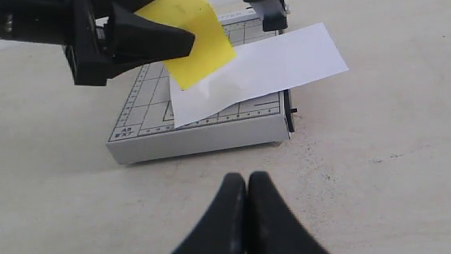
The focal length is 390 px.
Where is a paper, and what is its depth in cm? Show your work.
Position in the image: (293, 59)
Edge pixels: (172, 98), (334, 44)
Apparent size = √((334 - 172)² + (98 - 44)²) = 171 px
Physical size ≈ 17.4 cm
Depth = focal length × physical size / apparent size = 390 × 17.4 / 171 = 39.7 cm
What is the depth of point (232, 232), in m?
0.083
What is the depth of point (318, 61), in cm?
37.9
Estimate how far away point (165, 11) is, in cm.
32.0
